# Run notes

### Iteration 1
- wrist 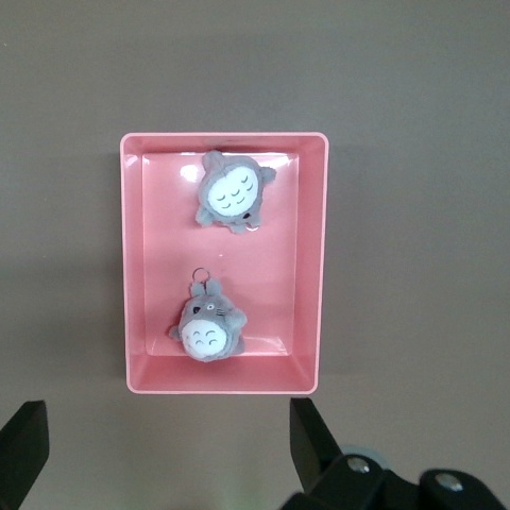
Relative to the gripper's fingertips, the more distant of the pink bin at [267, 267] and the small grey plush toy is the pink bin.

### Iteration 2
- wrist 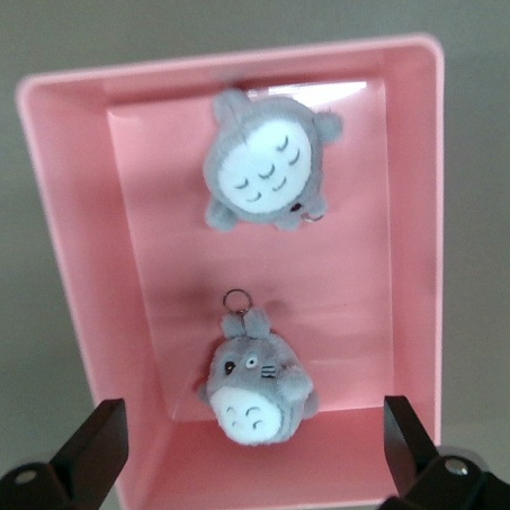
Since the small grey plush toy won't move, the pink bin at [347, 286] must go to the left in the image to meet it.

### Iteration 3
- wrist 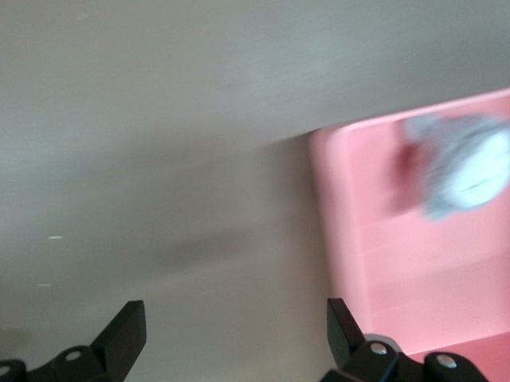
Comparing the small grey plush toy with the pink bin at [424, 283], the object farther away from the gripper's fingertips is the pink bin.
